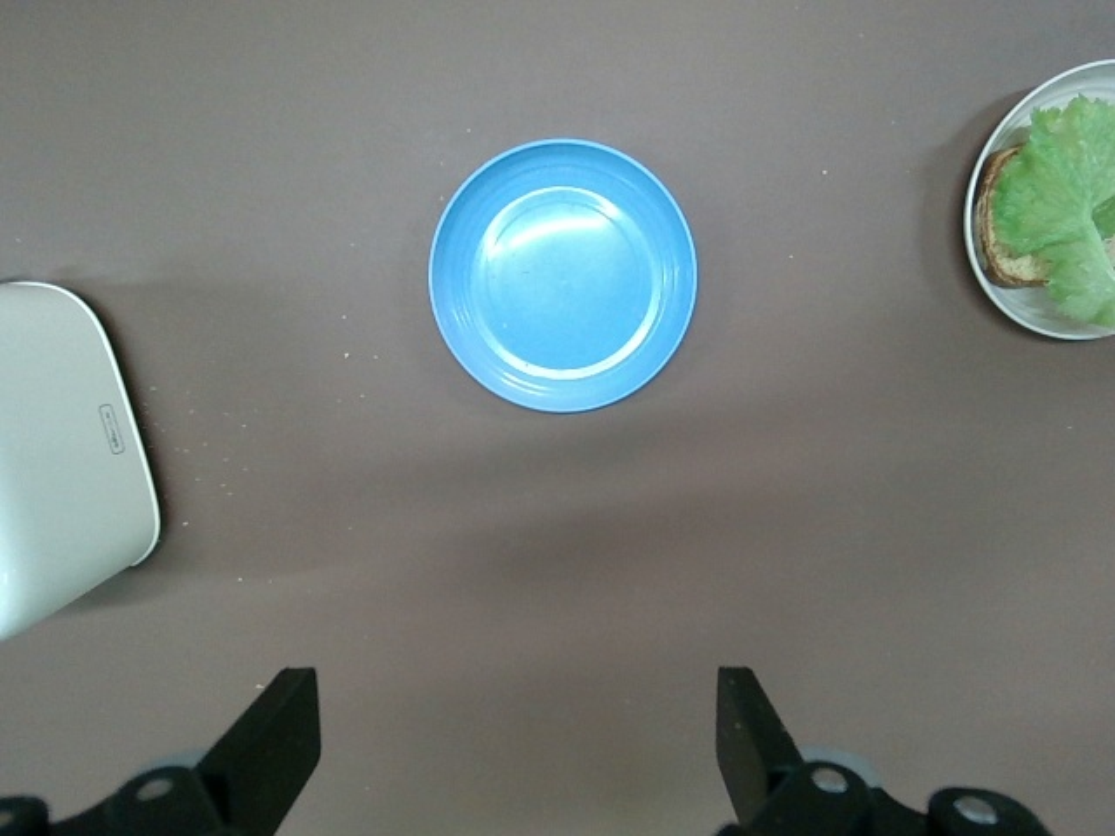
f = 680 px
Query: If the robot shifts sideways to the camera's right, does it go away from or toward the lettuce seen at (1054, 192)?
Result: toward
Query: Would the lettuce get closer to the centre if the camera's view shifted right?
Result: yes
